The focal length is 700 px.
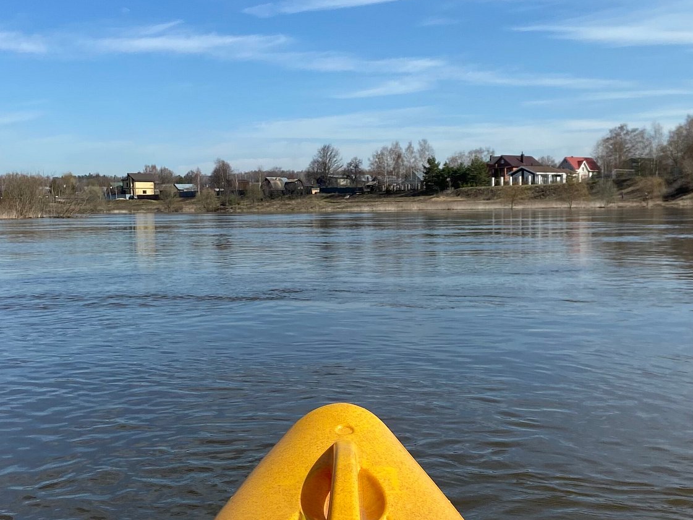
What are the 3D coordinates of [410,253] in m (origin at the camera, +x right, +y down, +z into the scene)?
(2.22, -0.21, 24.47)

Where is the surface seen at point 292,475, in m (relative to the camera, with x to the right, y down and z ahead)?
(-0.25, 0.97, 3.17)

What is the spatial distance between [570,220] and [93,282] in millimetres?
42265

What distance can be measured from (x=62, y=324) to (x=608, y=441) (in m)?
9.14

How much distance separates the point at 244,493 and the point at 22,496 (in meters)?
2.59

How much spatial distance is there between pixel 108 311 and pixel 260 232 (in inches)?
1191

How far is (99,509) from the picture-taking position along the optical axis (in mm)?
4699

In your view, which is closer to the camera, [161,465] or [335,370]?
[161,465]

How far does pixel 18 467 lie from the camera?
544 cm

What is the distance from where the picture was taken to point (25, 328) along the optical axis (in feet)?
37.5

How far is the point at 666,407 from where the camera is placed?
652 centimetres

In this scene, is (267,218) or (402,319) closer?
(402,319)

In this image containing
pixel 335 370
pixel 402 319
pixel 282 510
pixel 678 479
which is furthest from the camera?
pixel 402 319

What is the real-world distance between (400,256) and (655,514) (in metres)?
19.1

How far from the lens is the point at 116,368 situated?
28.0 feet

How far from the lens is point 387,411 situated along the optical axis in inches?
259

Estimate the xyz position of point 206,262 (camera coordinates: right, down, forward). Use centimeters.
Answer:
(-454, 8, 2280)

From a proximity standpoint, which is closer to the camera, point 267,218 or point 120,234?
point 120,234

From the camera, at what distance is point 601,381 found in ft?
24.5

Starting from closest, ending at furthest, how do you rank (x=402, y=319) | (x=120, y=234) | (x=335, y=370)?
(x=335, y=370), (x=402, y=319), (x=120, y=234)

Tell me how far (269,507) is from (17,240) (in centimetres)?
3870

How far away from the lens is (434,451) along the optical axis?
219 inches

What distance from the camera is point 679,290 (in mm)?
13937
